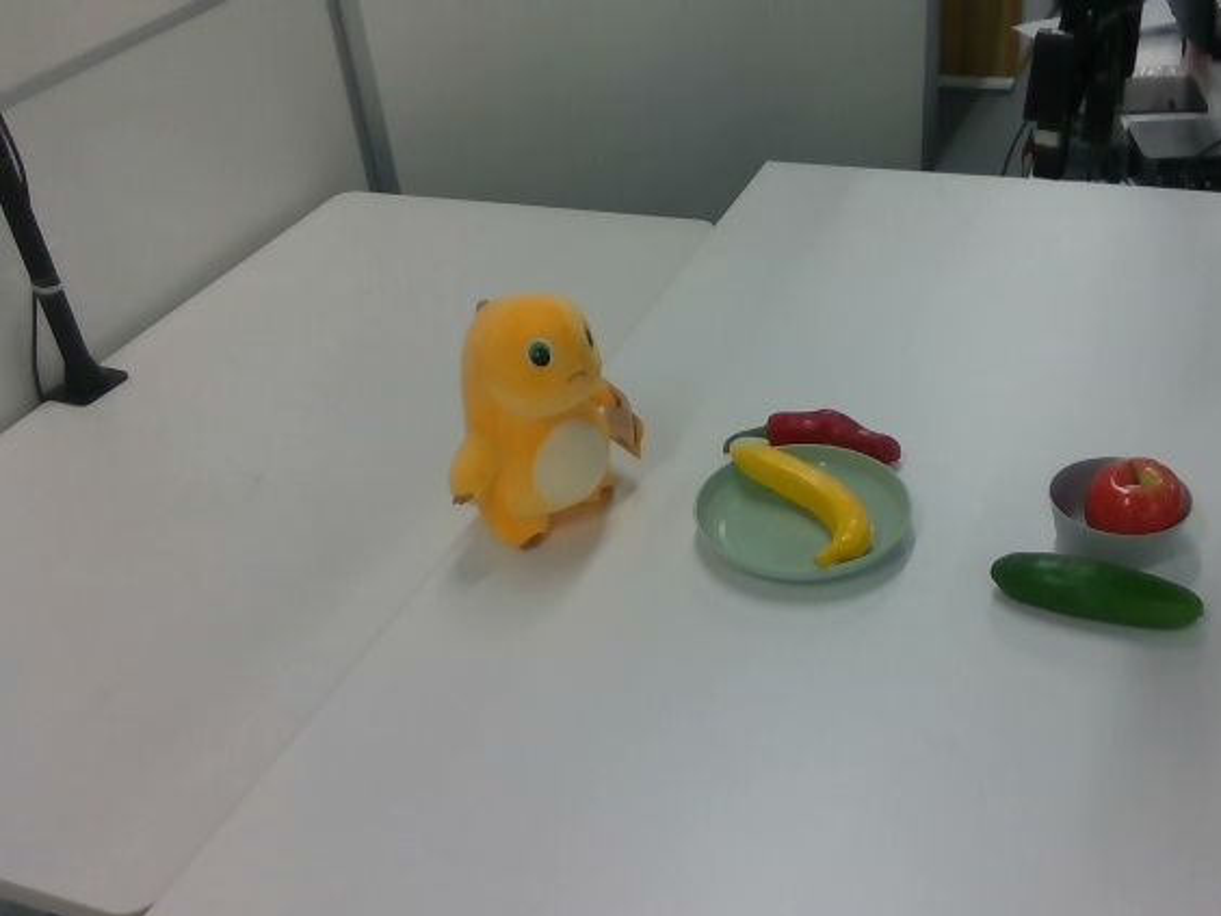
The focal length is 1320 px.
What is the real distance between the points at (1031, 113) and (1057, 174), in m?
0.055
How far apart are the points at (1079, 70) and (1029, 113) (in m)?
0.051
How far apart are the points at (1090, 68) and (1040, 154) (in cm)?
6.4
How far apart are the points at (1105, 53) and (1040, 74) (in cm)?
5.7
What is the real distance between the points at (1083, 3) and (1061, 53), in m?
0.041
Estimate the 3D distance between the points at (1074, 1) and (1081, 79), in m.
0.055
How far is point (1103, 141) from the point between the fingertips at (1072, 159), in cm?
4.4
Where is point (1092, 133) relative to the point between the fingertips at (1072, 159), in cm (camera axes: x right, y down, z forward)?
2.2, -2.7, 2.6
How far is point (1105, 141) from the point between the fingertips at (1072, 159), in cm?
4.4
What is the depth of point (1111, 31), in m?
0.925
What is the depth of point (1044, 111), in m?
0.897
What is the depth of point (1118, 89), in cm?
97.6
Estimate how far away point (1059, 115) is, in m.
0.891
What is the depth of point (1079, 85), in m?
0.907
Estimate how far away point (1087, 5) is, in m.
0.883
